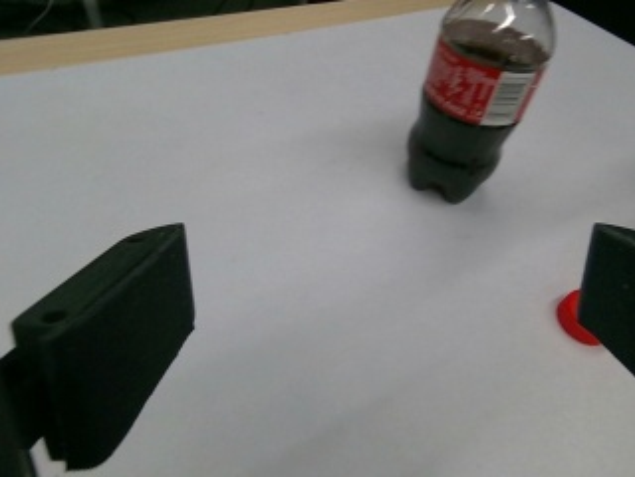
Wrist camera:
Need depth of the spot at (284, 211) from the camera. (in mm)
264

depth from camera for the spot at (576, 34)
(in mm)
487

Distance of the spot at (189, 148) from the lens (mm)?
295

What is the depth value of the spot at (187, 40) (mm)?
408

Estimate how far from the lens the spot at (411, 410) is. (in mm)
191

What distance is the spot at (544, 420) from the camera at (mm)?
192

